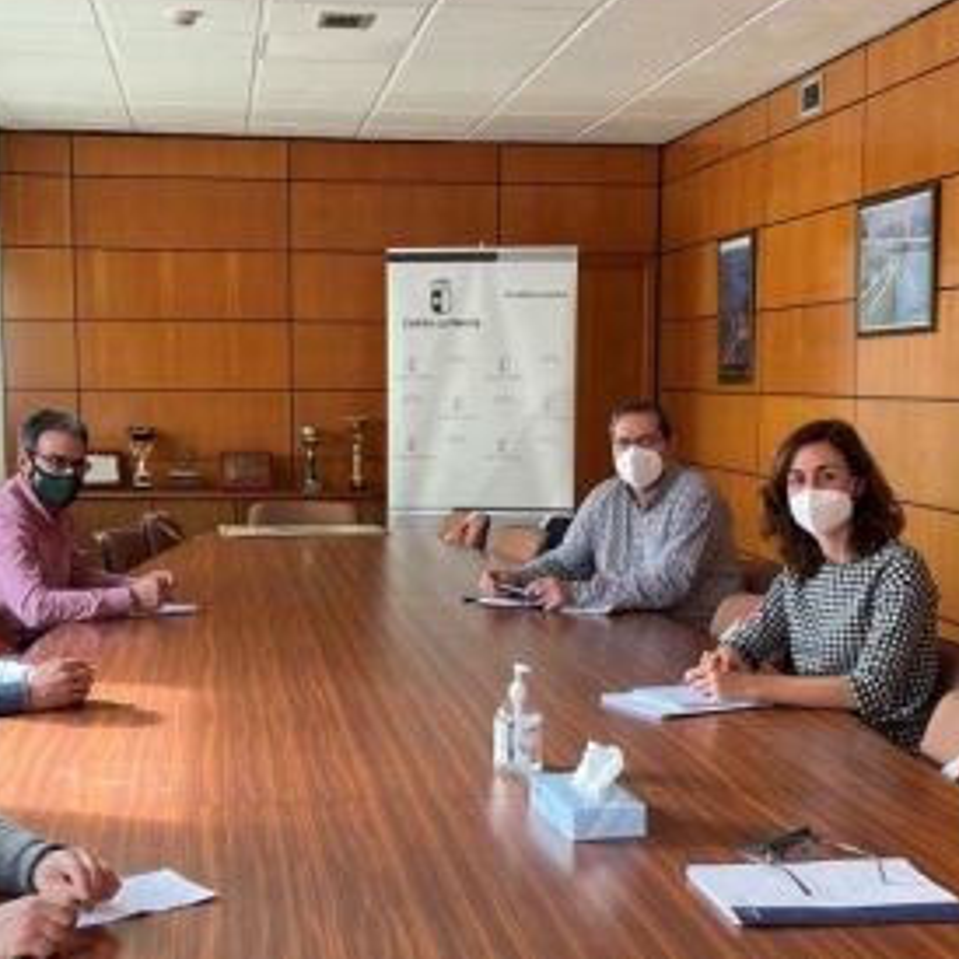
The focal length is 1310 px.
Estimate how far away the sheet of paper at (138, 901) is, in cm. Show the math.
Endpoints: (78, 922), (216, 892)
True size ≈ 19.0 cm
Apparent size = sqrt((216 - 78)^2 + (922 - 892)^2) = 141 px
Distance from the camera = focal length * true size / apparent size = 1310 * 19.0 / 141 = 176.5 cm
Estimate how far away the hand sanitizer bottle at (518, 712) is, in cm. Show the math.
Endpoints: (519, 662), (517, 774)
True size ≈ 19.7 cm
Apparent size = sqrt((519 - 517)^2 + (774 - 662)^2) = 112 px
Distance from the camera = focal length * true size / apparent size = 1310 * 19.7 / 112 = 230.4 cm
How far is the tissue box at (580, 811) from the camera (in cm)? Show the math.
Endpoints: (529, 805), (648, 810)
True size ≈ 17.9 cm
Apparent size = sqrt((648 - 529)^2 + (810 - 805)^2) = 119 px
Distance from the camera = focal length * true size / apparent size = 1310 * 17.9 / 119 = 197.1 cm
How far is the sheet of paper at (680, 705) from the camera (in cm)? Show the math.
Endpoints: (608, 709), (751, 702)
True size ≈ 29.9 cm
Apparent size = sqrt((751 - 608)^2 + (709 - 702)^2) = 143 px
Distance from the camera = focal length * true size / apparent size = 1310 * 29.9 / 143 = 273.9 cm
